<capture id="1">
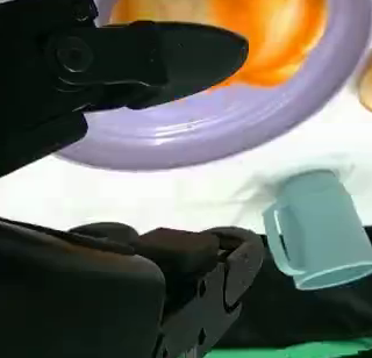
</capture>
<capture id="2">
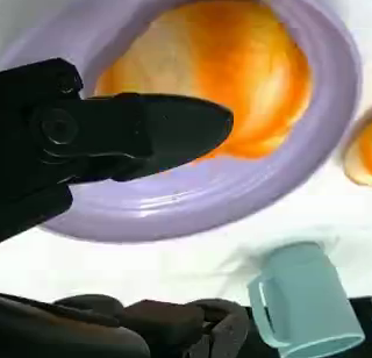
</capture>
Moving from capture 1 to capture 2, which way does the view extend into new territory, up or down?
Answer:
up
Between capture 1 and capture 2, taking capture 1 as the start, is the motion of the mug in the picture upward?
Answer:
no
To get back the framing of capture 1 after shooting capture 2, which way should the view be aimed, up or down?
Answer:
down
